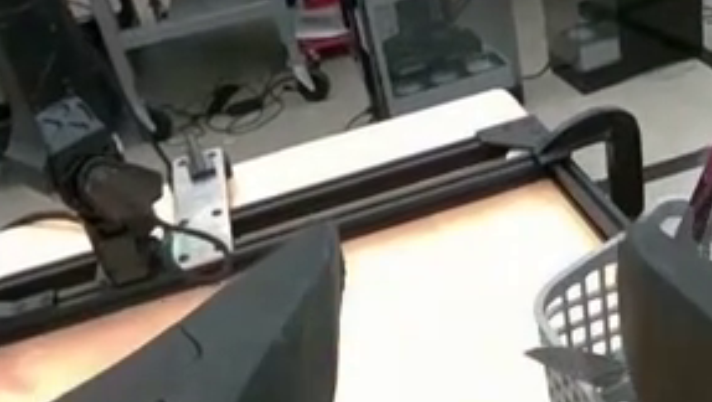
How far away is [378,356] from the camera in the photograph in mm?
578

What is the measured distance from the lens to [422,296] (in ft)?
2.027

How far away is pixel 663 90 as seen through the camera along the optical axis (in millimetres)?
2394

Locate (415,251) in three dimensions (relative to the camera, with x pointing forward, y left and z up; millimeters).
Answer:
(665, -50, -40)

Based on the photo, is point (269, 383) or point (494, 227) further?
point (494, 227)

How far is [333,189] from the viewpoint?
736 millimetres

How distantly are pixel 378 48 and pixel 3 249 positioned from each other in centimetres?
168.9

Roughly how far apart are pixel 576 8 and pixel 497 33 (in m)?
0.252

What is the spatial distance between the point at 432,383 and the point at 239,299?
1.588 ft

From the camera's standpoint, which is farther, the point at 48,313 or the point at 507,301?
the point at 48,313

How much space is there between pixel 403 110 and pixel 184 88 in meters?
0.946

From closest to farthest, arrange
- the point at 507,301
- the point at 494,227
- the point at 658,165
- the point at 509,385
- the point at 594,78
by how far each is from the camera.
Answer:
the point at 509,385
the point at 507,301
the point at 494,227
the point at 658,165
the point at 594,78

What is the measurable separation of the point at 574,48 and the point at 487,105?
1750 millimetres

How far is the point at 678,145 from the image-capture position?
2.147 m

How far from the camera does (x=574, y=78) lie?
2498 millimetres

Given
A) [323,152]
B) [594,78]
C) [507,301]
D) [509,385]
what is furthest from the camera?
[594,78]

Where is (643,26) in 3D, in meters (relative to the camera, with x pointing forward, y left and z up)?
(2.440, -0.911, 0.551)

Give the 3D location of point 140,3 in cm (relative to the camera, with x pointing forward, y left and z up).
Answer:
(321.6, 86.6, 79.7)

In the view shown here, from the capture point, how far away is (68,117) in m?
0.602

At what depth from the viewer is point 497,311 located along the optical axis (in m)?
0.587

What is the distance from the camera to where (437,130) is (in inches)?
31.24

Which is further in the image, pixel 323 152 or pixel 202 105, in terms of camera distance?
pixel 202 105

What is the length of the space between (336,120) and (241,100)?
0.446 m
